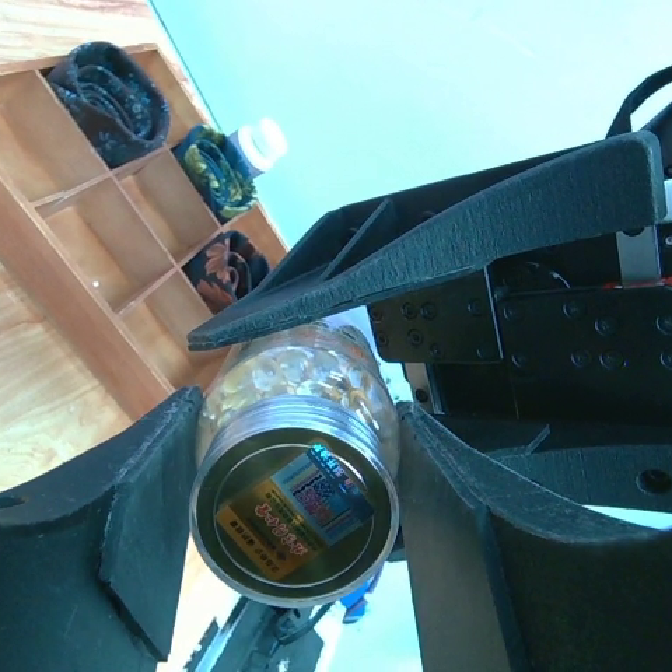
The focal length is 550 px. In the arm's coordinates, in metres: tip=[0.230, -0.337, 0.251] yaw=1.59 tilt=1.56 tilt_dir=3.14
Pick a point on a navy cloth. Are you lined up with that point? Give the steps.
Navy cloth: pixel (104, 90)
Where the gripper would land, going straight down: (298, 409)
Gap right in the picture ~ -0.037 m
Gap up in the picture ~ 0.325 m
Picture right, in the arm's axes = (cos(yaw), sin(yaw)) = (cos(1.59), sin(1.59)) = (-0.019, 1.000)
Picture up, in the arm's axes = (-sin(yaw), cos(yaw)) = (-1.000, -0.019)
Move = gap right * picture right + gap up * picture up = -0.037 * (-0.019, 1.000) + 0.325 * (-1.000, -0.019) = (-0.324, -0.043) m
Target = tip + move = (0.230, -0.337) + (-0.324, -0.043) = (-0.094, -0.380) m
Distance to move = sqrt((-0.324)**2 + (-0.043)**2) = 0.327 m
Lined up (within 0.02 m)? 0.327 >= 0.02, so no
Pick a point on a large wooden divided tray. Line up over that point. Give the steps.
Large wooden divided tray: pixel (98, 241)
Where the gripper would land, going straight down: (298, 409)
Gap right in the picture ~ 0.024 m (measured parallel to the ground, though from here the point appears left of the landing spot)
Gap up in the picture ~ 0.248 m
Picture right, in the arm's axes = (cos(yaw), sin(yaw)) = (cos(1.59), sin(1.59)) = (-0.019, 1.000)
Picture up, in the arm's axes = (-sin(yaw), cos(yaw)) = (-1.000, -0.019)
Move = gap right * picture right + gap up * picture up = 0.024 * (-0.019, 1.000) + 0.248 * (-1.000, -0.019) = (-0.248, 0.019) m
Target = tip + move = (0.230, -0.337) + (-0.248, 0.019) = (-0.018, -0.318) m
Distance to move = sqrt((-0.248)**2 + 0.019**2) = 0.249 m
Lined up to begin with (within 0.02 m)? 0.249 >= 0.02, so no
